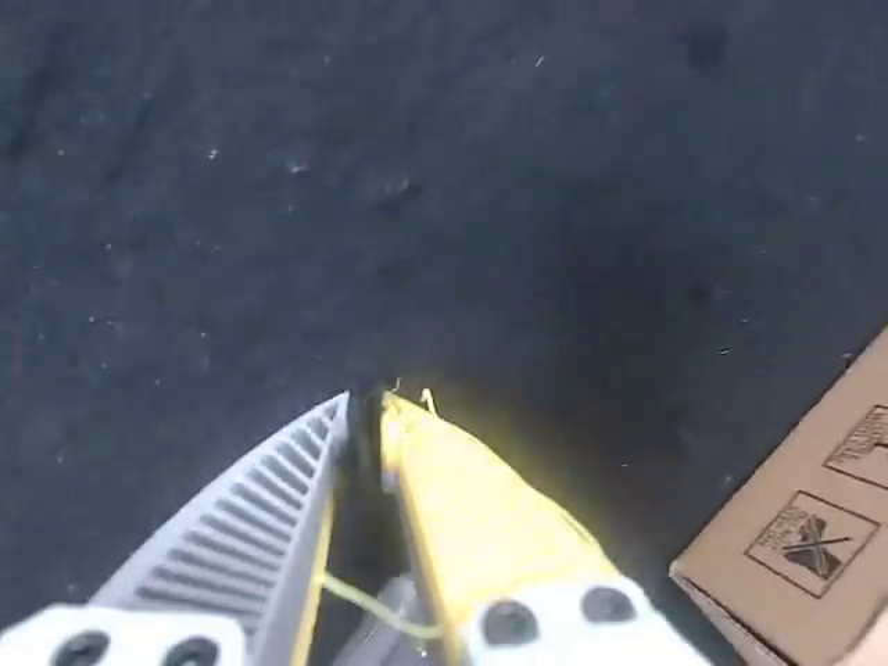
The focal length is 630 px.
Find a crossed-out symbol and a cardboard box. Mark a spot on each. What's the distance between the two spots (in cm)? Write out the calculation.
Crossed-out symbol: pixel (809, 554), depth ≈ 14.5 cm
Cardboard box: pixel (787, 569), depth ≈ 14.6 cm
Difference across the image ≈ 0.6 cm
Depth difference = 14.6 - 14.5 = 0.1 cm
Distance = sqrt(difference across the image^2 + depth difference^2) = sqrt(0.6^2 + 0.1^2) = 0.6 cm
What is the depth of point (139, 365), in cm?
13.6
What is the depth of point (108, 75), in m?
0.129
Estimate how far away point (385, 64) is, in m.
0.142
